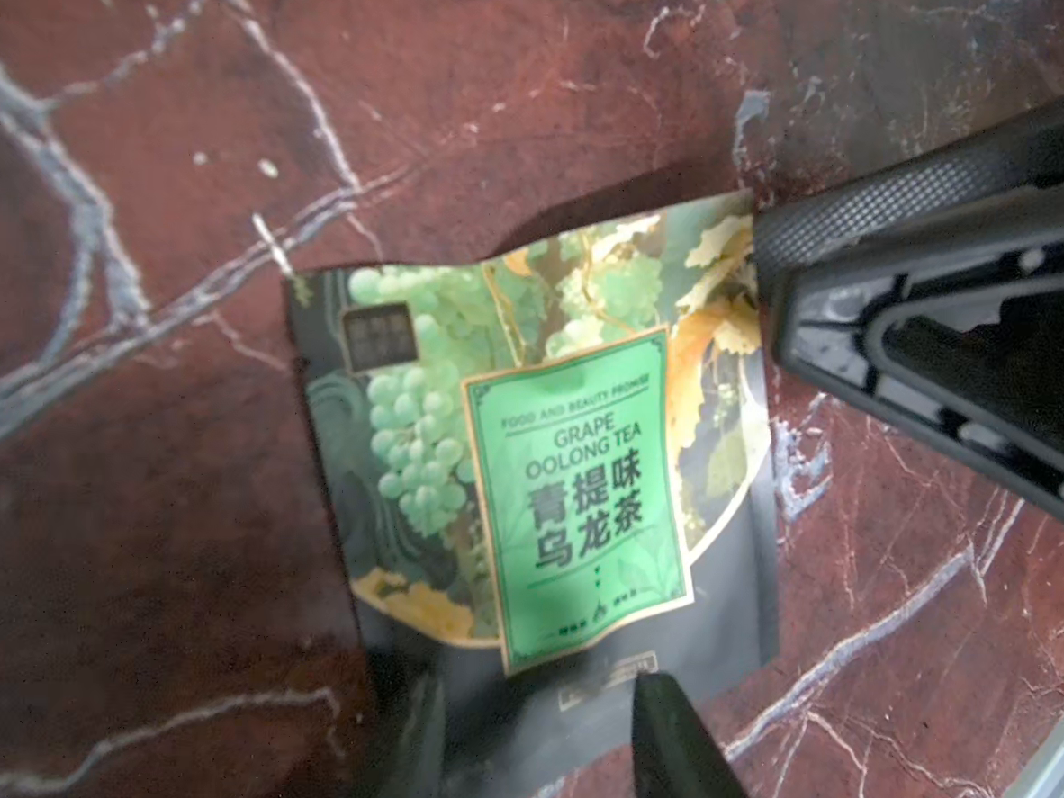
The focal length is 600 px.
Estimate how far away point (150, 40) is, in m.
0.075
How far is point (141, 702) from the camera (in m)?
0.080
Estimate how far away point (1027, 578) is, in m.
0.197
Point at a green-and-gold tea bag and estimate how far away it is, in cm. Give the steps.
Position in the image: (543, 455)
Edge pixels: (518, 248), (612, 746)
Size in the image = sqrt((612 - 518)^2 + (746 - 248)^2) = 507 px
True size: about 8.9 cm
Depth = focal length * true size / size in the image = 600 * 8.9 / 507 = 10.5 cm
